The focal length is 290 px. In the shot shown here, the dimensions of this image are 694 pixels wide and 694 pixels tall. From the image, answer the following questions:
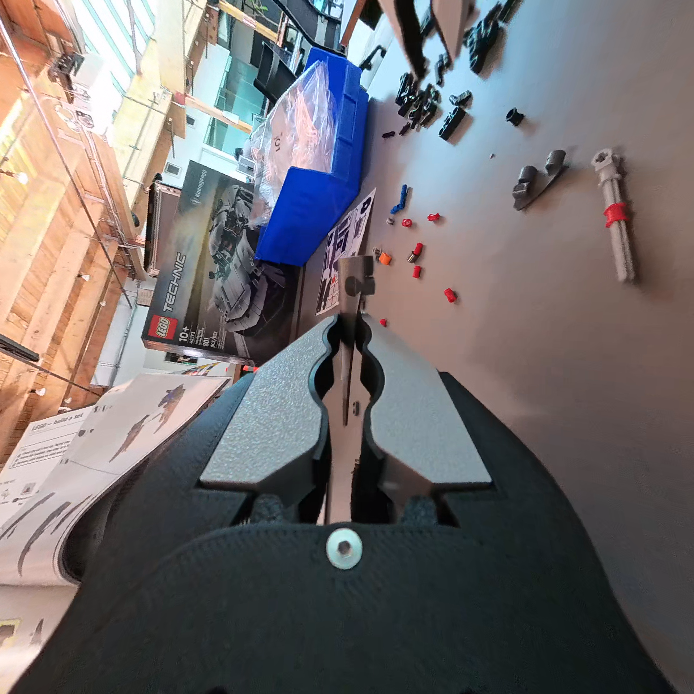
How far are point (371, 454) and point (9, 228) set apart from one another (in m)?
5.798

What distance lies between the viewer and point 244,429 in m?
0.075

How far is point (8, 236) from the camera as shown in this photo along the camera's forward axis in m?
3.663

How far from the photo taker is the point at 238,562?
0.048m

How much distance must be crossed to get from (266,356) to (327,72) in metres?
0.475

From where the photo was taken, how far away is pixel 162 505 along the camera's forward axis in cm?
5.9

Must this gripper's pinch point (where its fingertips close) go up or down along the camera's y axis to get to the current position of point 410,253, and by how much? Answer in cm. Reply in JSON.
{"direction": "up", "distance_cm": 6.6}

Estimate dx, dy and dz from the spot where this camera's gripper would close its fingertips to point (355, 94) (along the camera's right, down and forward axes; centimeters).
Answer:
(1.2, -35.2, 27.2)

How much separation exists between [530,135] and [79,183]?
23.512 feet

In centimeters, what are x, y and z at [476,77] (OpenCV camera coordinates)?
(10.4, -21.7, 23.4)

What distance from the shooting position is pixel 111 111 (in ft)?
11.873

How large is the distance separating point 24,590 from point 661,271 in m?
0.507

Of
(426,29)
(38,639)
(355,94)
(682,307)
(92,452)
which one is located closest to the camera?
(682,307)

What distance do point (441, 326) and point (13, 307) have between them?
6080mm

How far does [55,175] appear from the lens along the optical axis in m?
4.089

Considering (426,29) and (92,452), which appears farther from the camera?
(92,452)

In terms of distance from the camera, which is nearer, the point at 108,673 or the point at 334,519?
the point at 108,673

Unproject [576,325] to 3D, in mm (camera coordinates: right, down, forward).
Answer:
(105, -10, 133)

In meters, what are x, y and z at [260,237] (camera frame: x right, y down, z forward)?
(-0.185, -0.234, 0.624)

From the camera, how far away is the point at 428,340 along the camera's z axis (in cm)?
22.2

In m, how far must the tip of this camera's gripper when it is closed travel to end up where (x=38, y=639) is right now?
0.357

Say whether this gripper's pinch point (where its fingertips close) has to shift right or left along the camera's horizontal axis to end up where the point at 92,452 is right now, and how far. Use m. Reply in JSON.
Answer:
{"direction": "left", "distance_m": 0.309}

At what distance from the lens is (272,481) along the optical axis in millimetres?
64

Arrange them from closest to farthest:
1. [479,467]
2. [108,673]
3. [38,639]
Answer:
1. [108,673]
2. [479,467]
3. [38,639]

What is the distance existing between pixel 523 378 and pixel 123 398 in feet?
1.587

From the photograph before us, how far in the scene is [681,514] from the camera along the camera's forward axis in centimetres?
9.5

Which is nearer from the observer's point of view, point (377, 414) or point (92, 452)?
point (377, 414)
